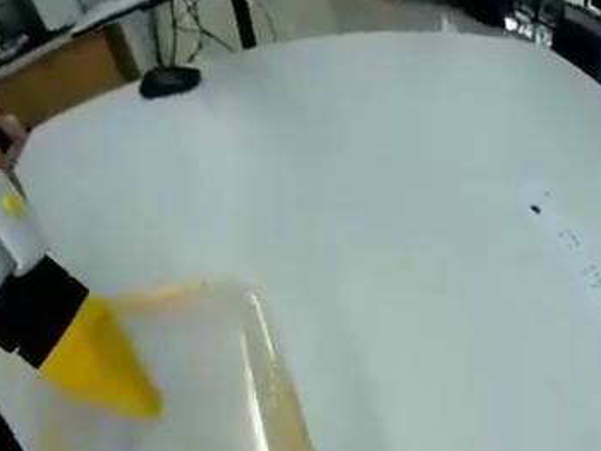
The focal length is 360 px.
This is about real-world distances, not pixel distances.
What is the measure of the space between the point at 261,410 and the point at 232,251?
0.410ft

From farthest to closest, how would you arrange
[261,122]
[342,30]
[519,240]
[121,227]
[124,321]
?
[342,30], [261,122], [121,227], [519,240], [124,321]

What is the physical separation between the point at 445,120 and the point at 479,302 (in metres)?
0.245

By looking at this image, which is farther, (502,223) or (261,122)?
(261,122)

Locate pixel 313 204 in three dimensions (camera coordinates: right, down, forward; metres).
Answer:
(0.011, -0.017, 0.303)

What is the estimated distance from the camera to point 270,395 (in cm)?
19.6

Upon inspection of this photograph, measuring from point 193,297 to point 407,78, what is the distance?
42.7 cm

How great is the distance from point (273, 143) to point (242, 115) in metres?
0.078

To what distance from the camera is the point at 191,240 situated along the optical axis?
0.932 feet

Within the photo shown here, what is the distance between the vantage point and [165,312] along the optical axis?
0.239 meters

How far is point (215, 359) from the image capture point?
0.213 m

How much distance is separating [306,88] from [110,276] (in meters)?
0.339

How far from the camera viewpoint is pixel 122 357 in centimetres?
8.7

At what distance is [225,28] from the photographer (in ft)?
3.254

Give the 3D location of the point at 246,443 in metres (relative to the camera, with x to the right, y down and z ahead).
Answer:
(-0.027, 0.121, 0.176)

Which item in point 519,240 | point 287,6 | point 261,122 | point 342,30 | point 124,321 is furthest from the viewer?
point 287,6

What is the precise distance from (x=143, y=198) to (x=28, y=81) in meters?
1.939

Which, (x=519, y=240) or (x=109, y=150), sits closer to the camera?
(x=519, y=240)

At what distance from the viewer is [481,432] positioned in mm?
172

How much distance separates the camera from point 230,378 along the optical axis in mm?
204

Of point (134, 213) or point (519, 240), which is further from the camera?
point (134, 213)

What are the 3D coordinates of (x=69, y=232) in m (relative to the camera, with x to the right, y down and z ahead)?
(-0.227, -0.003, 0.311)

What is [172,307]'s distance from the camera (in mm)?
242
